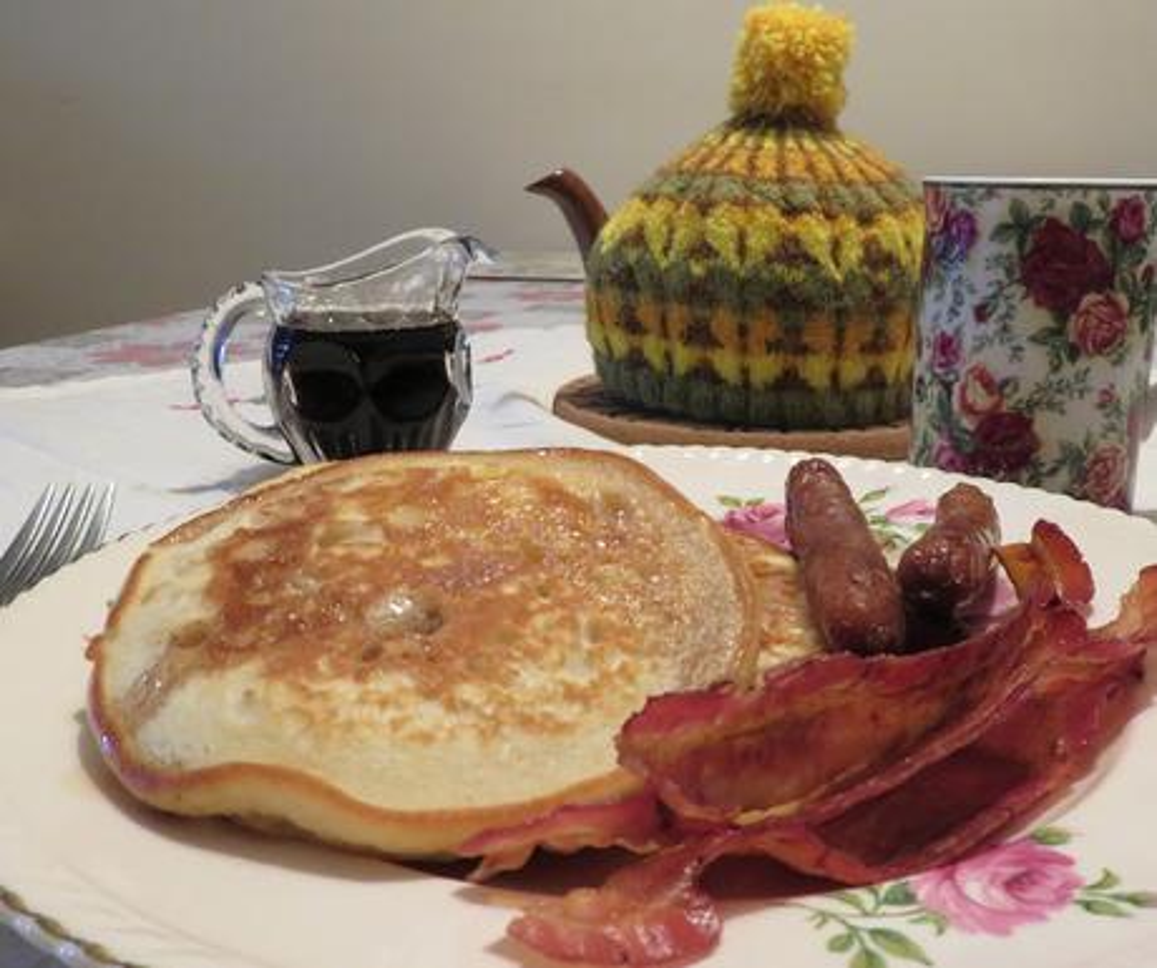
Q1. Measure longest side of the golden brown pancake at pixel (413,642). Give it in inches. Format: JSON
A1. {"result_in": 5.5}

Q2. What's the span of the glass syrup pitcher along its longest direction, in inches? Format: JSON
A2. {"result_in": 4.0}

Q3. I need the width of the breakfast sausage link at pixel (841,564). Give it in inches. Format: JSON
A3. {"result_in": 0.7}

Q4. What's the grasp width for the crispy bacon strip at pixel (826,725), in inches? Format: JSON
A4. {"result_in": 1.1}

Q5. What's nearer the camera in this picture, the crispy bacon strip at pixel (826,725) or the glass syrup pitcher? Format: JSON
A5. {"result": "crispy bacon strip"}

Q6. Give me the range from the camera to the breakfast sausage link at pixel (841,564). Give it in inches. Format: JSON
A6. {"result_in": 18.7}

